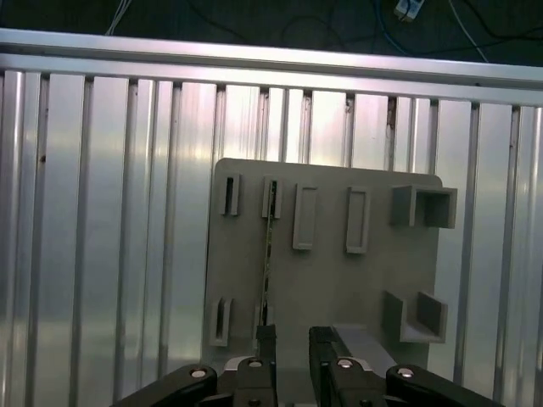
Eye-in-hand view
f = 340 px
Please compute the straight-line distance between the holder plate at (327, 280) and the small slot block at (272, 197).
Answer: roughly 91 millimetres
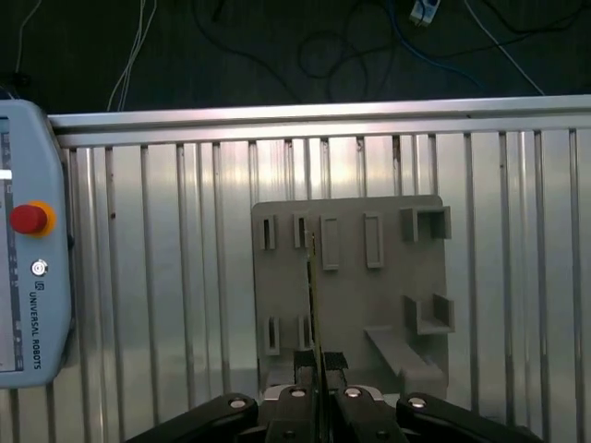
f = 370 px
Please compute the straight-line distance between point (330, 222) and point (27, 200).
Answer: roughly 310 millimetres
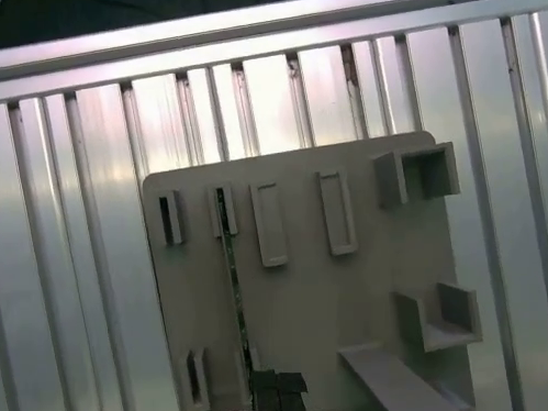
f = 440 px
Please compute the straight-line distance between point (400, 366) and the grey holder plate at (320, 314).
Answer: roughly 65 millimetres
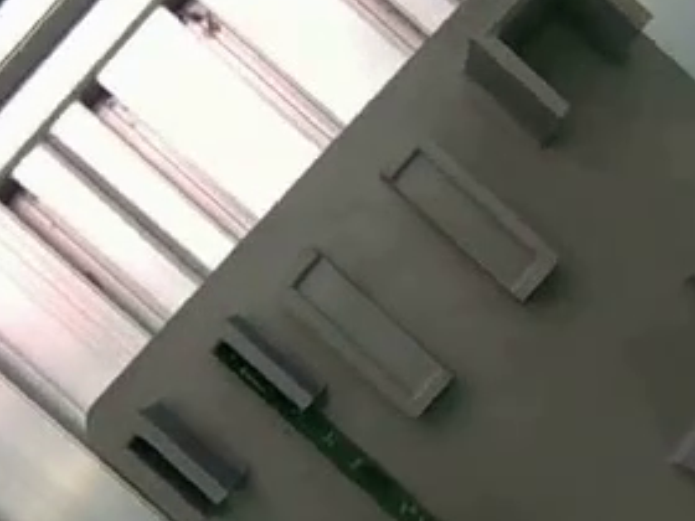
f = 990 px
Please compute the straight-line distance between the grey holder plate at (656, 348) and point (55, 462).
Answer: roughly 189 millimetres
